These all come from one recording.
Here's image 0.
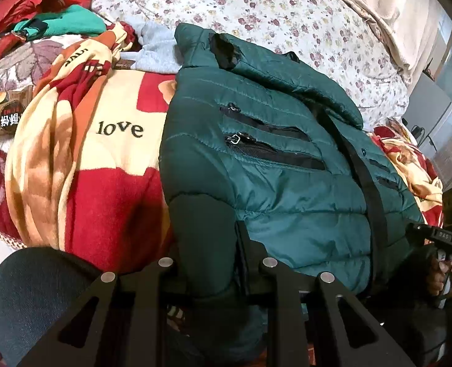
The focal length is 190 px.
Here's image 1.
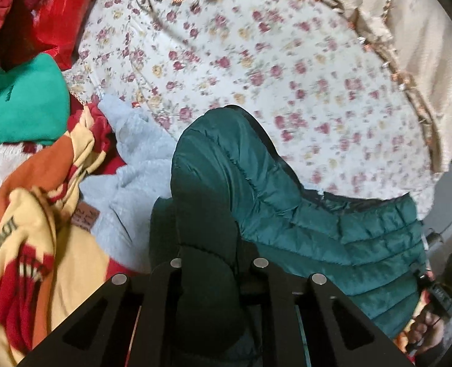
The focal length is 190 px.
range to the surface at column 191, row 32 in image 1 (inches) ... 12.0
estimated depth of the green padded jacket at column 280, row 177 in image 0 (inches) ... 5.8
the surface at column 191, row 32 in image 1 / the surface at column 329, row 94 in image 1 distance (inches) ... 13.0
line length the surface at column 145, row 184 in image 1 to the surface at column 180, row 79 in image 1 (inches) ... 8.4
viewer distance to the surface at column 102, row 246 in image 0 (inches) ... 4.6
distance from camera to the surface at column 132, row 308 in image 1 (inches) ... 2.3
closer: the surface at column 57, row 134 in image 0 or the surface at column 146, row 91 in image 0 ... surface at column 57, row 134 in image 0
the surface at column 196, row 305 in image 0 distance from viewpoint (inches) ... 2.7
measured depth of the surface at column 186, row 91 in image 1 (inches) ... 12.9
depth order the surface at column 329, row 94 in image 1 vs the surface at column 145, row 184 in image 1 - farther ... surface at column 329, row 94 in image 1
